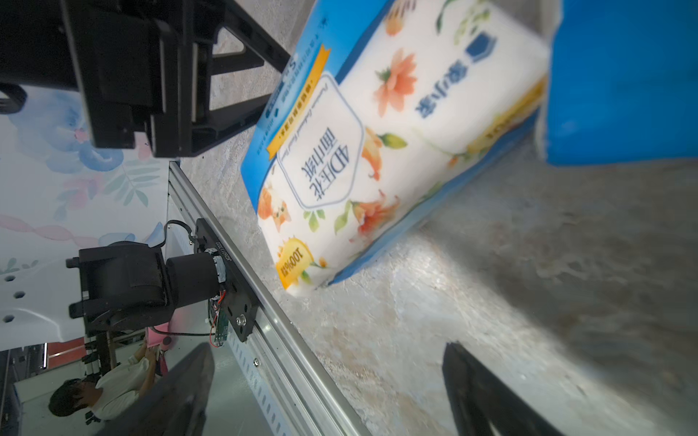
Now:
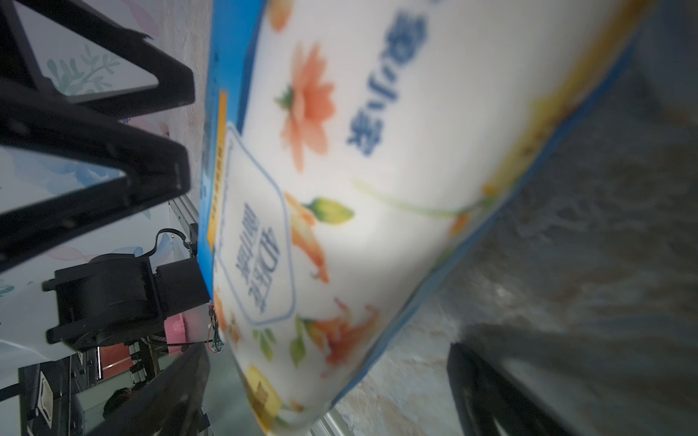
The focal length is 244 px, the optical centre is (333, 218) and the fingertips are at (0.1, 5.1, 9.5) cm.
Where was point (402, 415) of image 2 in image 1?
[419, 409]
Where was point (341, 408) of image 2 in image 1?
[356, 402]
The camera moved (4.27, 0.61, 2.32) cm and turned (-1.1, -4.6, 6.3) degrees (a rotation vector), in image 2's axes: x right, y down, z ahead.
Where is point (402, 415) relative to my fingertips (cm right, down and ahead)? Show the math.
Same point in image 1: (419, 409)
Lens distortion: small
Corrected for the turn = (419, 409) rotated by (1.1, 4.6, -6.3) degrees = (461, 396)
Parallax in x = 461 - 402 = 59 px
Pixels from centre = 461 - 333 = 128 px
Depth = (focal length * move right - pixels from centre * move ahead) / parallax = (244 * 4.27 - 128 * 2.32) / 59 = (1041.88 - 296.96) / 59 = 744.92 / 59 = 12.6 cm
Right of the camera ~ 3.6 cm
Down from the camera ~ 9.5 cm
From the fingertips = (right, down, depth) - fingertips = (3.6, 9.5, 12.6) - (0.1, 5.1, 9.5) = (3.5, 4.4, 3.1) cm
Between the fingers? no
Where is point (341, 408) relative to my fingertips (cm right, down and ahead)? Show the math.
Same point in image 1: (356, 402)
Lens distortion: small
Corrected for the turn = (356, 402) rotated by (1.1, 4.6, -6.3) degrees = (395, 393)
Parallax in x = 395 - 341 = 54 px
Pixels from centre = 395 - 333 = 62 px
Depth = (focal length * move right - pixels from centre * move ahead) / parallax = (244 * 4.27 - 62 * 2.32) / 54 = (1041.88 - 143.84) / 54 = 898.04 / 54 = 16.6 cm
Right of the camera ~ 0.6 cm
Down from the camera ~ 12.1 cm
From the fingertips = (right, down, depth) - fingertips = (0.6, 12.1, 16.6) - (0.1, 5.1, 9.5) = (0.5, 7.0, 7.1) cm
Between the fingers? no
